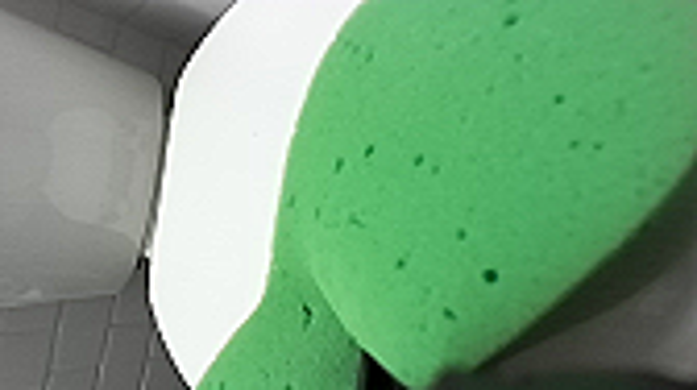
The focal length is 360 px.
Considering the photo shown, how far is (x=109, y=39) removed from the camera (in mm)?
600

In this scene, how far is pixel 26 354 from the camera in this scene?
1.994 ft

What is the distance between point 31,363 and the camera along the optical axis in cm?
61.3

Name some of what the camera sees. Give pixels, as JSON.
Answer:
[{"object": "lid", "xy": [234, 172]}, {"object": "sponge", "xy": [487, 180]}]

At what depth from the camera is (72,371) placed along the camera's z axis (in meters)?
0.658

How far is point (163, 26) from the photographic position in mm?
583

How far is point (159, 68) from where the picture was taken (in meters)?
0.654

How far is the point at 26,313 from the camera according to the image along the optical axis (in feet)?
1.958

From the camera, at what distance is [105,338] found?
68.1 centimetres
